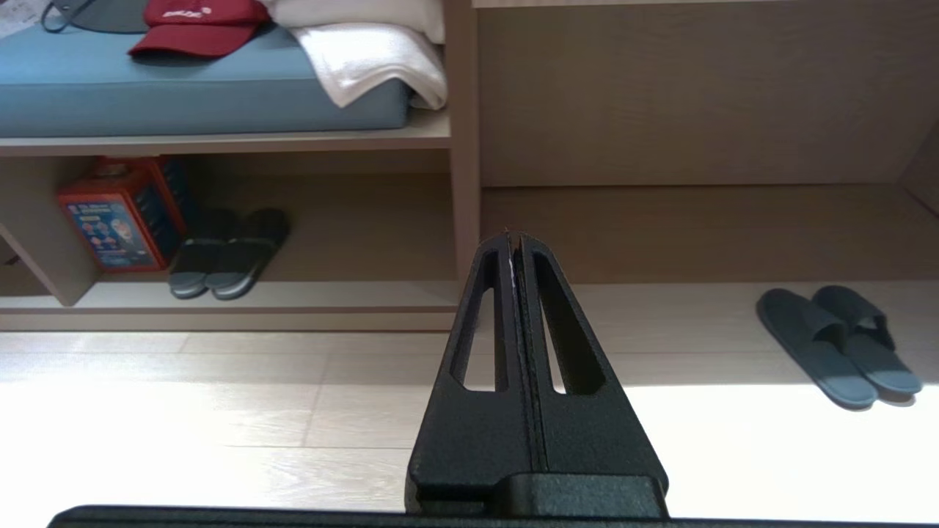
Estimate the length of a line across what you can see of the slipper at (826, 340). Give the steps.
True size ≈ 11.1 cm
Endpoints: (800, 365), (844, 324)
Size in pixels = sqrt((844 - 800)^2 + (365 - 324)^2) = 60 px
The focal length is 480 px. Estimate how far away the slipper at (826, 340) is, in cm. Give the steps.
Distance = focal length * true size / size in pixels = 480 * 11.1 / 60 = 88.8 cm
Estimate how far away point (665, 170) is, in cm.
130.2
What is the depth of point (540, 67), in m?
1.14
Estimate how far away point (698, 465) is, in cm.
76.0
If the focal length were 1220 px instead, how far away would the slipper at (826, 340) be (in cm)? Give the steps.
Distance = focal length * true size / size in pixels = 1220 * 11.1 / 60 = 225.7 cm
